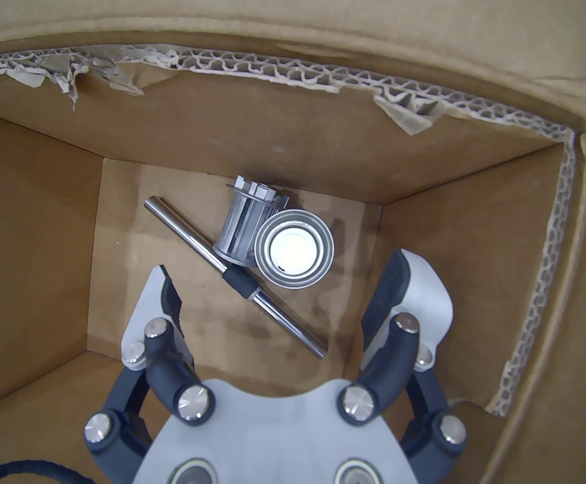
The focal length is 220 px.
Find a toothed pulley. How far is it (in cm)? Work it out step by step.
Location: (241, 226)
Endpoints: (225, 259), (262, 184)
Size in the image = √((262 - 225)² + (259 - 184)²) = 84 px
Real size ≈ 6.6 cm
Depth = focal length × real size / size in the image = 220 × 6.6 / 84 = 17.3 cm
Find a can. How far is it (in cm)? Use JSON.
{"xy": [294, 250], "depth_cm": 11.4}
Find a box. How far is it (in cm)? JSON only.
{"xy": [274, 151], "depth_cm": 12.3}
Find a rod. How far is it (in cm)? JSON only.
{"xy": [294, 327], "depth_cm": 20.8}
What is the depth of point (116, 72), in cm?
7.2
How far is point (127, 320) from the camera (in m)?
0.235
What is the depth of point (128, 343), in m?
0.081
